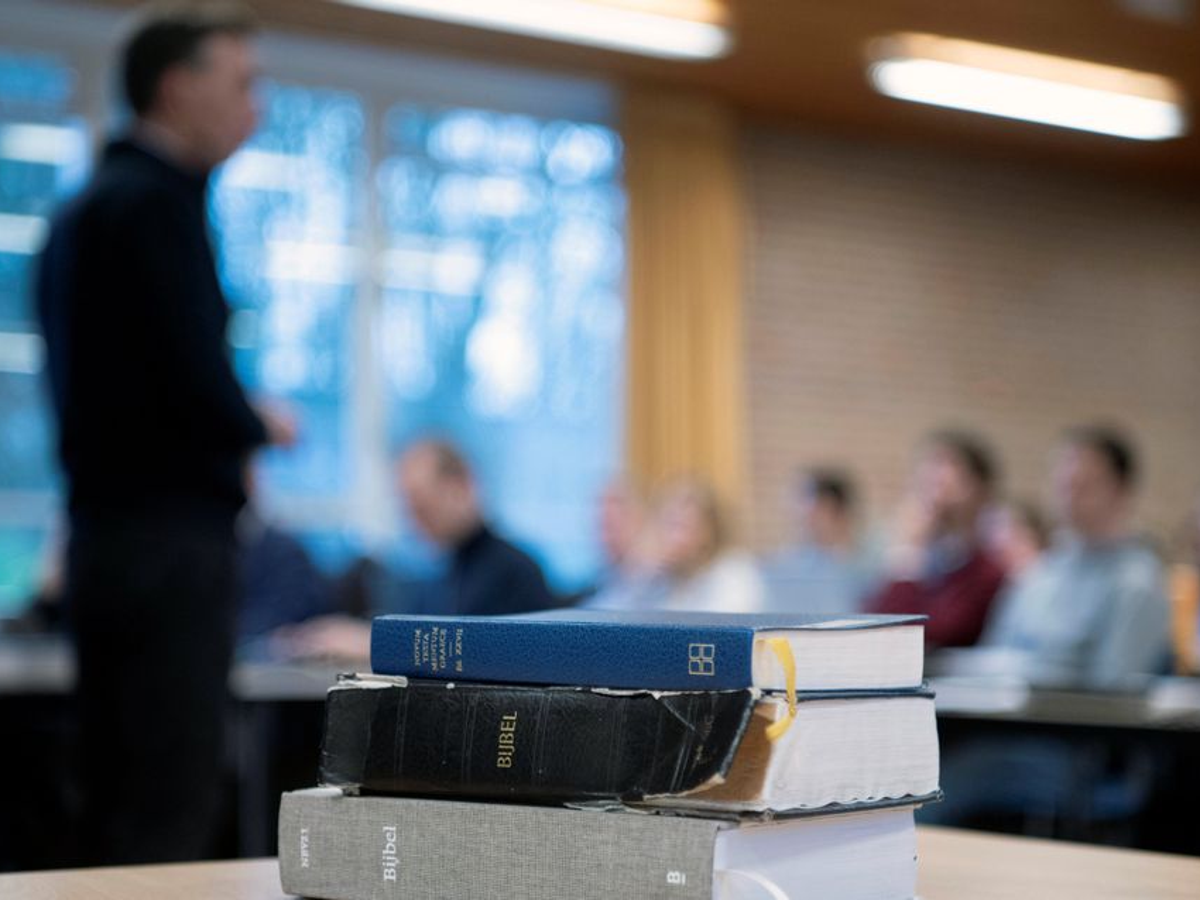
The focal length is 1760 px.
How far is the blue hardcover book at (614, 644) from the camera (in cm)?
91.7
